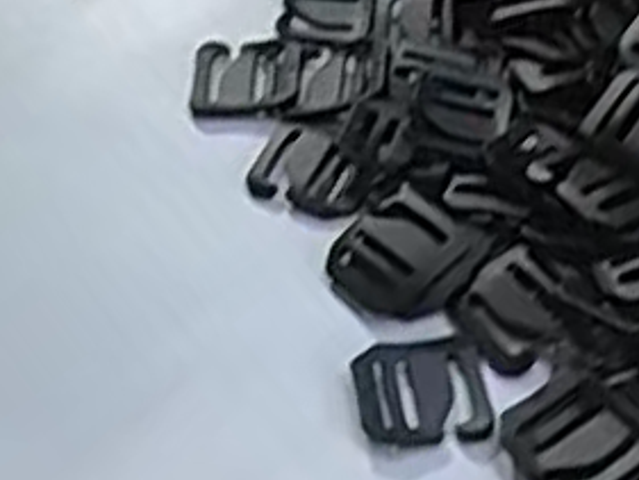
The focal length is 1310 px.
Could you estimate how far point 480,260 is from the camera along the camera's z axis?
1.183 feet

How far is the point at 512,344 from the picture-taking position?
34.9cm

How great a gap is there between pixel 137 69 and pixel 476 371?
0.507 ft

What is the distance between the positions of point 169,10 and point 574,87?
0.14 metres

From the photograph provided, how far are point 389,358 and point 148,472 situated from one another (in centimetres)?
6.9

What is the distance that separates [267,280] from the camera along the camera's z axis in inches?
14.56

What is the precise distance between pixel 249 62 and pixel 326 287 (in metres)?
0.09

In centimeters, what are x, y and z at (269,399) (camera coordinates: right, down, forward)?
(-1.3, 4.2, 34.5)

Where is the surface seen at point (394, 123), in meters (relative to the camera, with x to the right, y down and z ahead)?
(0.022, -0.035, 0.391)

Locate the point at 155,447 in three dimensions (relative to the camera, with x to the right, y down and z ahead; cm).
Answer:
(-4.2, 5.4, 34.1)

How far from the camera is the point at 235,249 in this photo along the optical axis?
1.244ft

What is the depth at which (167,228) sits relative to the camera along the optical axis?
0.39 metres

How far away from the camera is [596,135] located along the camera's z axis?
1.200 feet

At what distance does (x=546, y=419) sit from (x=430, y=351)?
0.04 metres

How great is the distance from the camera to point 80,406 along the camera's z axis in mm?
354

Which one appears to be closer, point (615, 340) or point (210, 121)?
point (615, 340)

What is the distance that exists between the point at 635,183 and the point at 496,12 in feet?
0.28

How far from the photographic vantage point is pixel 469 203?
1.213ft

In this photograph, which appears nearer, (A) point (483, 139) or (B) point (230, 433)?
(B) point (230, 433)

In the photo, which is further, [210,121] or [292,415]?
[210,121]

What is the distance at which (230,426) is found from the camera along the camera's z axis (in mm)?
341
